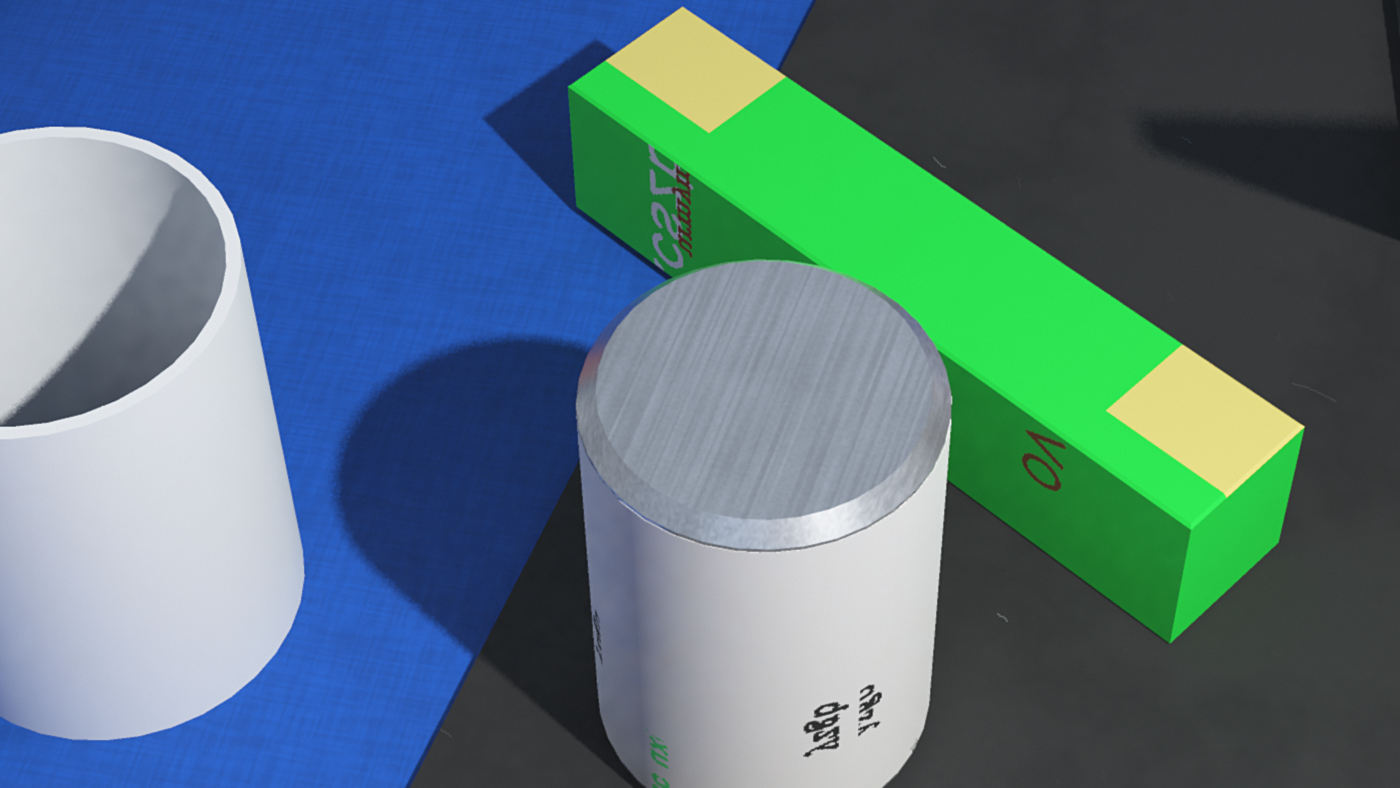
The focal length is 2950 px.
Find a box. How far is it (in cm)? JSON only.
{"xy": [1000, 313], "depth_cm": 67.5}
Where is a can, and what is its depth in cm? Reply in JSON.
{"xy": [763, 527], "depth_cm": 55.7}
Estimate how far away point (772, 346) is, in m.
0.584
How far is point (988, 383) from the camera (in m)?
0.663
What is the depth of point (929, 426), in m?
0.572
